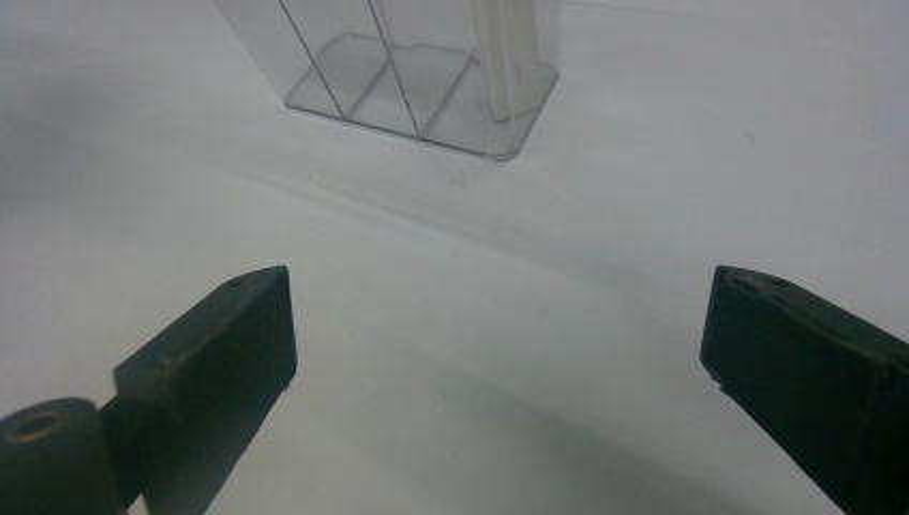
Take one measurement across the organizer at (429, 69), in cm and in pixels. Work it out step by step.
Real span ≈ 13.0 cm
Opposite edges: (269, 79), (556, 79)
Span in the image = 556 − 269 = 287 px
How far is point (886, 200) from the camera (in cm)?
14.9
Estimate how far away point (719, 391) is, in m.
0.132
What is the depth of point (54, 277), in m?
0.208
